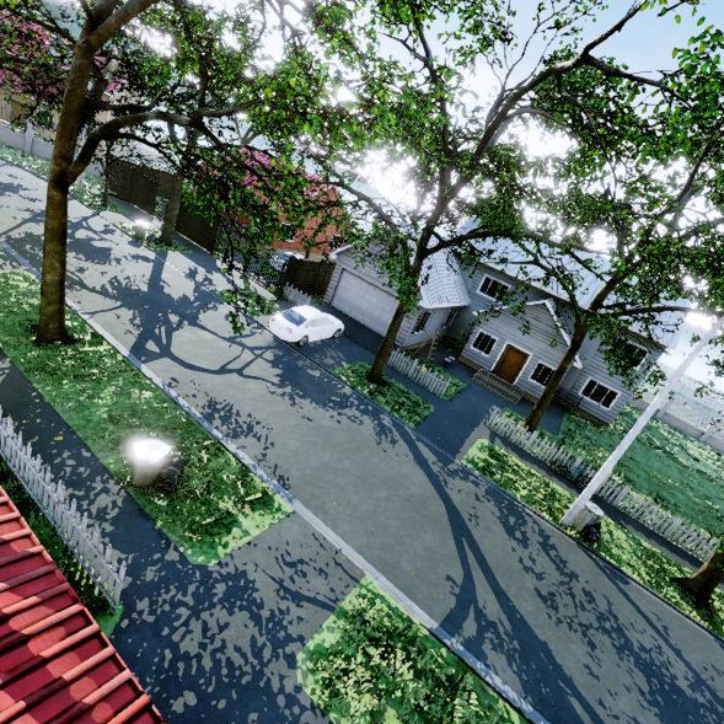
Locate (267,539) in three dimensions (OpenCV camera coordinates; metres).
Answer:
(-2.11, 3.96, 8.95)

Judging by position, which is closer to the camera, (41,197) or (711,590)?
(711,590)

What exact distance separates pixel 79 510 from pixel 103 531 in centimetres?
71

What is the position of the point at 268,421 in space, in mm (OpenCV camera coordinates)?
(-3023, 1912, 12913)

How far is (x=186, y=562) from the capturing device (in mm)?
7767

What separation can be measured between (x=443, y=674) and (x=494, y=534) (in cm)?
509

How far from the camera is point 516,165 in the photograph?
1098 centimetres

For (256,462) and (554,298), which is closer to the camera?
(256,462)

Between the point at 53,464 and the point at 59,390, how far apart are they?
281cm

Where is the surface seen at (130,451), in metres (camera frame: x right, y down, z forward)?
(-5.55, 2.15, 9.66)

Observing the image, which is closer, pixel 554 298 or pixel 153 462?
pixel 153 462

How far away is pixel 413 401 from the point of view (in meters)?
18.2

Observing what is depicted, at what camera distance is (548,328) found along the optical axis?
2278cm

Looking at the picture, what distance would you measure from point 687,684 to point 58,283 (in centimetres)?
1980

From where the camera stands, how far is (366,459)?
42.8 feet

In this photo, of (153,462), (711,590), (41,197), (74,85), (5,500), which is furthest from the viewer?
(41,197)

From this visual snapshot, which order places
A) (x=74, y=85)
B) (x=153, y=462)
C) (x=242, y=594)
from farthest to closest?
(x=74, y=85)
(x=153, y=462)
(x=242, y=594)

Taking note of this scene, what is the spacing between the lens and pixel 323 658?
7.17 metres

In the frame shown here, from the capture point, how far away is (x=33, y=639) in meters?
3.04

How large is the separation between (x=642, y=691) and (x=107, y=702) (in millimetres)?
11579

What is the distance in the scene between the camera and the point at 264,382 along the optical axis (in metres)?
14.9

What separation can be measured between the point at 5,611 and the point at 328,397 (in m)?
12.7

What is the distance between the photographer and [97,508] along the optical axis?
8.08m
